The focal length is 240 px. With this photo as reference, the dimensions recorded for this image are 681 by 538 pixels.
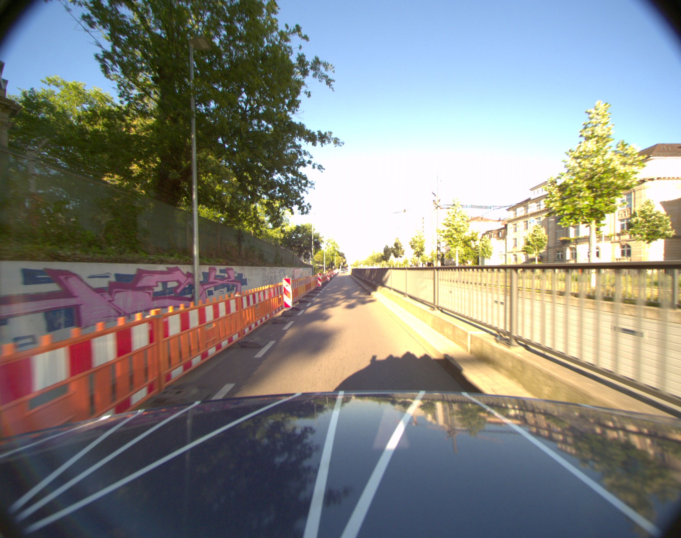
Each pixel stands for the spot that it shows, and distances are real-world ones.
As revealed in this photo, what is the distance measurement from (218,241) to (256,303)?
26.4ft

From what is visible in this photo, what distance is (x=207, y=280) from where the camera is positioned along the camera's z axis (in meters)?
8.58

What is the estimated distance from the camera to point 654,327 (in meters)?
5.50

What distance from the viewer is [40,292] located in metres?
3.85

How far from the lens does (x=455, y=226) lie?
17.7 m

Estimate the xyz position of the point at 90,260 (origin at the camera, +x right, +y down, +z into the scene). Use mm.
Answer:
(-5404, -229, 5144)

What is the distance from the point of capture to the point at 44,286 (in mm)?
3911

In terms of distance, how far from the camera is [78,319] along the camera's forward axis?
4410 millimetres

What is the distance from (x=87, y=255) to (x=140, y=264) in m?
0.96

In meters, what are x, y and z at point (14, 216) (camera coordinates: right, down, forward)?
(-6.60, -1.10, 4.82)

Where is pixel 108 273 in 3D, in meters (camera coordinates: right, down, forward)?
(-4.85, 0.04, 4.98)

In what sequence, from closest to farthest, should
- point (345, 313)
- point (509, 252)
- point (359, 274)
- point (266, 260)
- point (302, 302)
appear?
point (345, 313)
point (302, 302)
point (266, 260)
point (359, 274)
point (509, 252)

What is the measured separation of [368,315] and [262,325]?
141 inches

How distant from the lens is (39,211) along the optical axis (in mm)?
5188

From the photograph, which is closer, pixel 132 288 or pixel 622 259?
pixel 132 288

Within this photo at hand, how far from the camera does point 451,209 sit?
733 inches

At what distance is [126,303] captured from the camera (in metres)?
5.38

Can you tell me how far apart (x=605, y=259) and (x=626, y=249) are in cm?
262

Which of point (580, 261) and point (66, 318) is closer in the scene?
point (66, 318)

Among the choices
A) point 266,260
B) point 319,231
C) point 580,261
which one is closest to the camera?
point 266,260

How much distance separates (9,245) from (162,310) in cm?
289

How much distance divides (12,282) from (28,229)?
2476 mm

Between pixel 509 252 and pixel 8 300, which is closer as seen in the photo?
pixel 8 300
